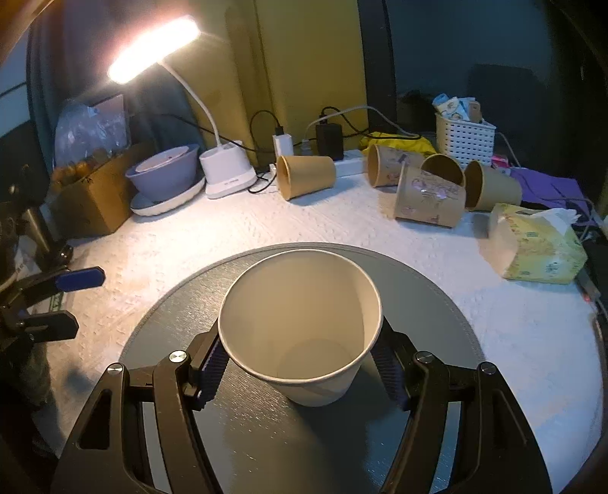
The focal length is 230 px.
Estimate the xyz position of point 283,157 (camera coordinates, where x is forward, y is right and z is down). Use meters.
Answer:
(0.319, -0.027, -0.132)

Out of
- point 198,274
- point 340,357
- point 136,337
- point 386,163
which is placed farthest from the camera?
point 386,163

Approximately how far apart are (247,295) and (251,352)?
2.9cm

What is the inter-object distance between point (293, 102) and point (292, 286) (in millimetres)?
381

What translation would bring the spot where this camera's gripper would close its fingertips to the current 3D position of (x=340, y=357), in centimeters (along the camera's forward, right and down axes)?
(1.0, 2.4, 3.4)

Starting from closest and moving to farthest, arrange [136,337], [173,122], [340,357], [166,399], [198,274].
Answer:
[166,399] → [340,357] → [136,337] → [198,274] → [173,122]

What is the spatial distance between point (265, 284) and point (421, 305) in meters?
0.135

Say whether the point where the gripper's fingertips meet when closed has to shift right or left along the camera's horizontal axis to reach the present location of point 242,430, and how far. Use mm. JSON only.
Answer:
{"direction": "left", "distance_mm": 40}

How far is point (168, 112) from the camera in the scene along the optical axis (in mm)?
390

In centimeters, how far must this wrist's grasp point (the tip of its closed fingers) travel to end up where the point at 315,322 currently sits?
1.2

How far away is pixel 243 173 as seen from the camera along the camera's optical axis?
1.394 ft

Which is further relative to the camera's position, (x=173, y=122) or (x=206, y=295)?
(x=173, y=122)

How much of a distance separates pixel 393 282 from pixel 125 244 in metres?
0.405

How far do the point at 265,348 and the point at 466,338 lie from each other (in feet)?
0.498

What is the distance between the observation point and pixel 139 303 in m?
0.219

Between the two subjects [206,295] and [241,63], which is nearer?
[206,295]

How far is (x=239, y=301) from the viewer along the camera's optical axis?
0.343 feet

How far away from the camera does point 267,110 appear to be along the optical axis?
0.394 meters

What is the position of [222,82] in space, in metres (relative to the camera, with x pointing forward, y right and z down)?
(0.334, -0.147, -0.309)

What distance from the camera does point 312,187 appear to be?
342 millimetres

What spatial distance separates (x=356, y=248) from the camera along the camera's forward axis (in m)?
0.241

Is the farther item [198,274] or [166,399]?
[198,274]

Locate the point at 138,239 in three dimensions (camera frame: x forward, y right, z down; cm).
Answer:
(32.6, -27.4, -1.6)

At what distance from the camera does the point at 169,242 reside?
30.7 centimetres

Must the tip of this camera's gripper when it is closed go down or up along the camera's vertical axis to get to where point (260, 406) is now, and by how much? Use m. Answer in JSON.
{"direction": "down", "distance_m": 0.068}

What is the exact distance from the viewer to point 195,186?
15.45 inches
